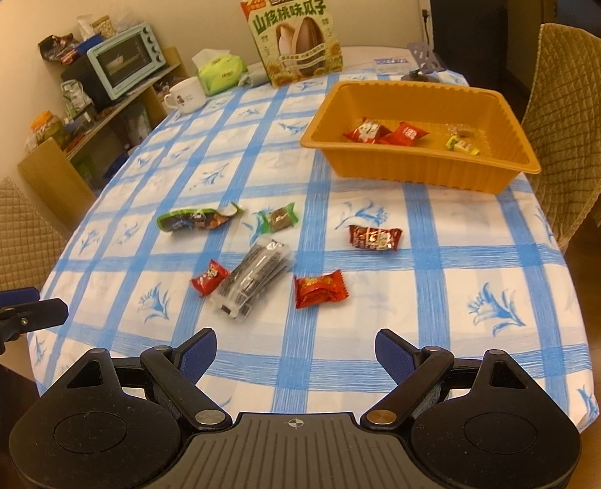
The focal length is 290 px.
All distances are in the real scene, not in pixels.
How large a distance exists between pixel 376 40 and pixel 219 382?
1401mm

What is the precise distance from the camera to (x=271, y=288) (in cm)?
28.6

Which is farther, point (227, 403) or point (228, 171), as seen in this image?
point (228, 171)

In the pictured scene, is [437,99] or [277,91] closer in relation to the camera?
[437,99]

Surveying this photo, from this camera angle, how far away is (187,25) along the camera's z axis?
1104 millimetres

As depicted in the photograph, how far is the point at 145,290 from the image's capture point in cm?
32.4

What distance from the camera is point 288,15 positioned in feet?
1.69

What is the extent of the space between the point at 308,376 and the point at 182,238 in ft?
0.81

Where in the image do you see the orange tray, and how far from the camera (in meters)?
(420,170), 0.310 meters

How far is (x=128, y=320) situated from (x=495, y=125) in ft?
1.85

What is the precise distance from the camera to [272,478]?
0.124ft

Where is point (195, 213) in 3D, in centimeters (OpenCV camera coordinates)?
(-13.0, -3.9, 34.5)

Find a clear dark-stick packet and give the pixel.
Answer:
[255, 277]

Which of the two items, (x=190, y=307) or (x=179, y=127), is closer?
(x=190, y=307)

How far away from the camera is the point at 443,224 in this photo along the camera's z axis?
0.29 m

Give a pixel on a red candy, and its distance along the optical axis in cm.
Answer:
(319, 289), 25.4 cm

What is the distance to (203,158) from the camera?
1.621 ft

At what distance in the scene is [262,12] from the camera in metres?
0.49

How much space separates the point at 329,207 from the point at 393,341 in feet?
0.80

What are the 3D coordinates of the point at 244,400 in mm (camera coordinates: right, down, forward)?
(-47, 131, 219)
